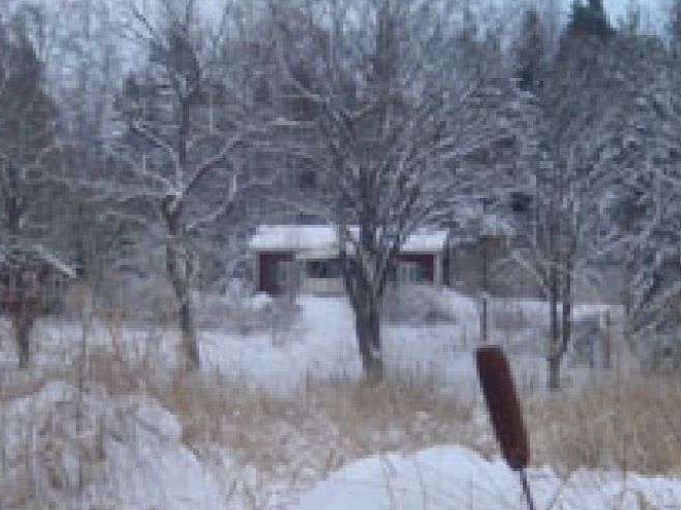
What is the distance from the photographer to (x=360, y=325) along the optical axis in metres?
18.3

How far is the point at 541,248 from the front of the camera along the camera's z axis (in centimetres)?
2149

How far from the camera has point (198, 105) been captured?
20587 mm

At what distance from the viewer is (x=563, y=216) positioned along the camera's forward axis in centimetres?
2135

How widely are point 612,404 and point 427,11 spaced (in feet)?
50.8

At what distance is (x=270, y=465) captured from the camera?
15.3 ft

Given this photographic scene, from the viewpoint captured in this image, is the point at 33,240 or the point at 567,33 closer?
the point at 33,240

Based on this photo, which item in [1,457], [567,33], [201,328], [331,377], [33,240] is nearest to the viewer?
[1,457]

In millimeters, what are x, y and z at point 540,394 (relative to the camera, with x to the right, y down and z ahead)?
(2150, 1511, 8519)

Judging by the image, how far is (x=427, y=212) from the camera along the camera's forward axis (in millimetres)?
19046

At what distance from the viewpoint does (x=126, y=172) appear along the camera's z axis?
1974 cm

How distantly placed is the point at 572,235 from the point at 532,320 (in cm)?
244

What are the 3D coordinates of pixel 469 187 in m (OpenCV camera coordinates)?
(3.12, -1.62, 19.58)

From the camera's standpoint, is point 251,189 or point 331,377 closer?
point 331,377

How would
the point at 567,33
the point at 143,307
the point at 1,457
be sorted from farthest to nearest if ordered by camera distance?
the point at 567,33, the point at 143,307, the point at 1,457

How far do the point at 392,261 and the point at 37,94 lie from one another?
9449 mm

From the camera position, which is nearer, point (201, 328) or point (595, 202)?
point (201, 328)

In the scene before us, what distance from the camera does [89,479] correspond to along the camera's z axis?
2.52m

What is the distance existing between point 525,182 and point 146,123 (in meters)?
9.86

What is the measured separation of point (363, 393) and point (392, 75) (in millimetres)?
11833

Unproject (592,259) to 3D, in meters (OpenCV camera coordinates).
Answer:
(6.65, 0.14, 21.36)

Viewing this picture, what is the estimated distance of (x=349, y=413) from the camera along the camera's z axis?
24.2 feet

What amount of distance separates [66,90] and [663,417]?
62.5 feet
